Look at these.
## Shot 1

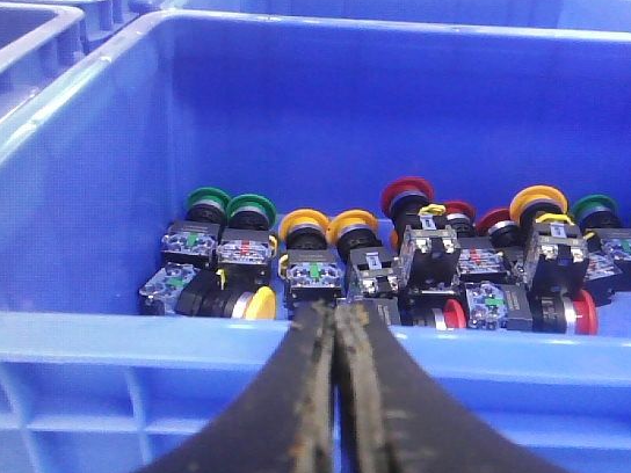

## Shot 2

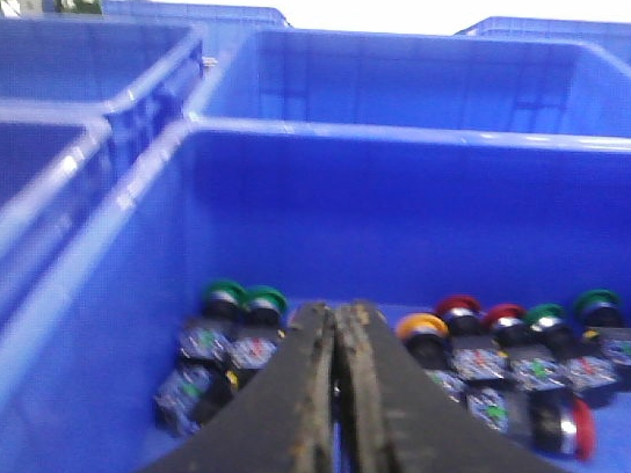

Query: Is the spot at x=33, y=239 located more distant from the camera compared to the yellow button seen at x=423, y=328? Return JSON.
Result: {"answer": false}
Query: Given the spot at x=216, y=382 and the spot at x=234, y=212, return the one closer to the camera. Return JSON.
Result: {"answer": "spot at x=216, y=382"}
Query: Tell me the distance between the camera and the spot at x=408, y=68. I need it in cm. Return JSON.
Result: {"answer_cm": 70.5}
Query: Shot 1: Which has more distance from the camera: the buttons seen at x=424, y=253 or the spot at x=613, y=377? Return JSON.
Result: {"answer": "buttons seen at x=424, y=253"}
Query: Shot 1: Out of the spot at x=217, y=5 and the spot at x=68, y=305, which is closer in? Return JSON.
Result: {"answer": "spot at x=68, y=305"}
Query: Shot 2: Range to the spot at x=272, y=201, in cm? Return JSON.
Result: {"answer_cm": 44.5}
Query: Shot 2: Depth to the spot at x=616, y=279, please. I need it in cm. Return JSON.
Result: {"answer_cm": 46.8}
